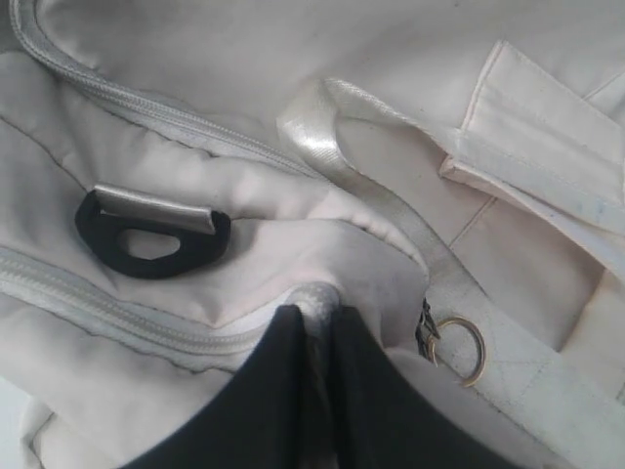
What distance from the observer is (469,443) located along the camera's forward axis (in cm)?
6.6

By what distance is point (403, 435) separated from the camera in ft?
0.218

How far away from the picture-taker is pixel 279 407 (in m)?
0.074

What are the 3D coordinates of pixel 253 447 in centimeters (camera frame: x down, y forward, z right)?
(3.1, 6.3, -0.7)

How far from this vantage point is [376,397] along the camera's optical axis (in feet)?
0.253

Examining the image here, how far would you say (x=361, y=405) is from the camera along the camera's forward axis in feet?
0.244

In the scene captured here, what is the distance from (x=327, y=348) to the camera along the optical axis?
0.323ft

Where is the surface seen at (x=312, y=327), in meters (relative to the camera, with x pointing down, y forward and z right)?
(0.025, 0.104, 0.000)

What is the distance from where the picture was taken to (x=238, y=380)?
8.3cm

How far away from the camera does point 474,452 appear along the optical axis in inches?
2.44

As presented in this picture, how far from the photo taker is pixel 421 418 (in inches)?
2.84
